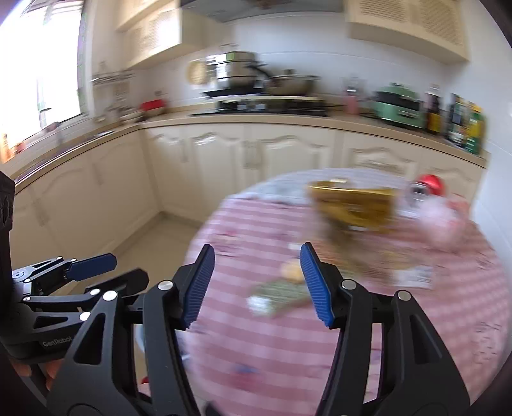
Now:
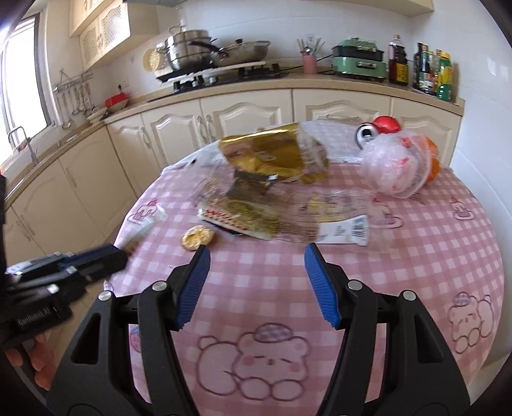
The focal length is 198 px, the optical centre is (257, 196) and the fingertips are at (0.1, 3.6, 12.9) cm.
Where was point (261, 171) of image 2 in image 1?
[344, 219]
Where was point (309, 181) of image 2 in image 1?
[381, 233]
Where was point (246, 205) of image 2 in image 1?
[339, 251]
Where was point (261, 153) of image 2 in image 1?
[349, 205]
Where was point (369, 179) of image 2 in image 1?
[423, 234]
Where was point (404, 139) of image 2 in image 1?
[454, 203]
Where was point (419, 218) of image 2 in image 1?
[455, 267]
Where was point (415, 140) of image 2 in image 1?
[461, 204]
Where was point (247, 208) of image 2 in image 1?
[339, 253]
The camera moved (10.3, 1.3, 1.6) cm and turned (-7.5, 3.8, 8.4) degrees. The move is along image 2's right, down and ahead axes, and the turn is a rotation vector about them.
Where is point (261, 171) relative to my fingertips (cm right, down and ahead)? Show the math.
Same point in image 1: (344, 219)
Lens distortion: too large to triangulate
Depth by eye: about 25.3 cm
Right of the camera = (x - centre x) * depth / focal length = (261 - 257) * 25.3 / 198 = 0.5 cm
Down from the camera = (y - centre y) * depth / focal length = (171 - 196) * 25.3 / 198 = -3.2 cm
Offset = (right, down, depth) - fingertips = (0.5, -3.2, 25.3) - (0.1, 3.6, 12.9) = (0.4, -6.8, 12.4) cm
Between the fingers? no
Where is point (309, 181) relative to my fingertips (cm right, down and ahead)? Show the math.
Same point in image 1: (381, 233)
Lens distortion: too large to triangulate
Depth by eye: about 24.8 cm
Right of the camera: about 6.7 cm
Down from the camera: about -1.9 cm
Offset = (right, down, depth) - fingertips = (6.7, -1.9, 24.8) - (0.1, 3.6, 12.9) = (6.6, -5.5, 11.9) cm
Between the fingers? no
